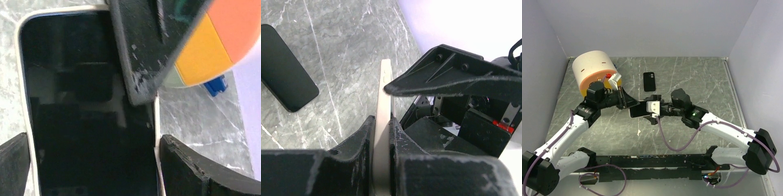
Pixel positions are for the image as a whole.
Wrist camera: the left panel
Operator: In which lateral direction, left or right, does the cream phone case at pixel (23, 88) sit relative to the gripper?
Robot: left
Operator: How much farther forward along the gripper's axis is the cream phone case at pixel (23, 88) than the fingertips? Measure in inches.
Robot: 0.7
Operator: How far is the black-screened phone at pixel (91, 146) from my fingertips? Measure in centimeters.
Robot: 0.5
